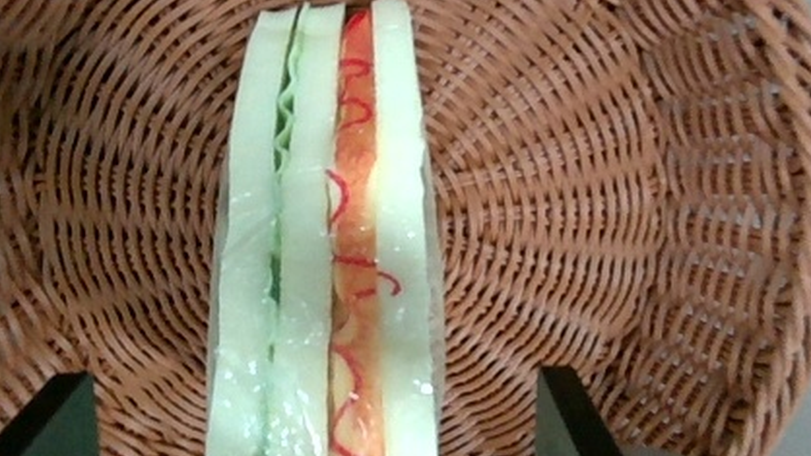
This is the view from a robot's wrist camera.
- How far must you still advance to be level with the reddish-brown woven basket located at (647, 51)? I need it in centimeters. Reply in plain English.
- Estimated 9.7 cm.
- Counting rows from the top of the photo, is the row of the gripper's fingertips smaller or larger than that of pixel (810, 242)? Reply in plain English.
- The row number is larger for the gripper's fingertips.
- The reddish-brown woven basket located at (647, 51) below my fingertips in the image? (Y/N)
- N.
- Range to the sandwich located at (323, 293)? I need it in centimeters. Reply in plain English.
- About 17.7 cm from the camera.
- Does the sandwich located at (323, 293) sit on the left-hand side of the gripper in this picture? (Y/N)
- Y
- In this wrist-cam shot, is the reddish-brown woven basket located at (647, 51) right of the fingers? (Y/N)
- Y
